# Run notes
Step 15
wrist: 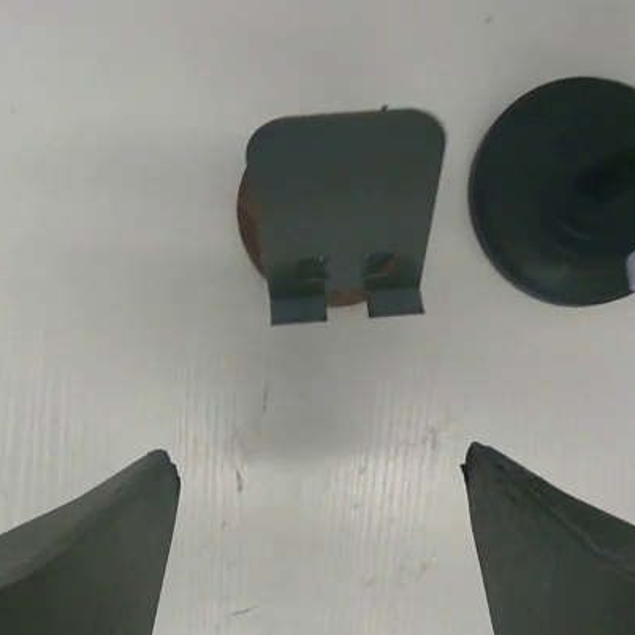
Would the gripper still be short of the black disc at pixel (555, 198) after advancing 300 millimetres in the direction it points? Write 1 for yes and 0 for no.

0

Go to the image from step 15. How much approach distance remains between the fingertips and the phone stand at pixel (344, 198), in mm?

115

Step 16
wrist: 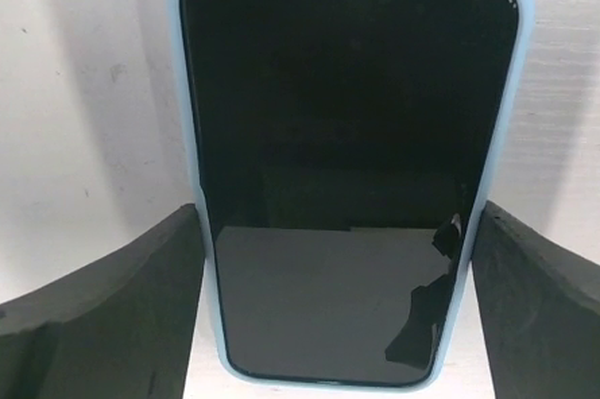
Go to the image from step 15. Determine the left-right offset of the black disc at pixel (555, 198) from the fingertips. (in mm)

right by 112

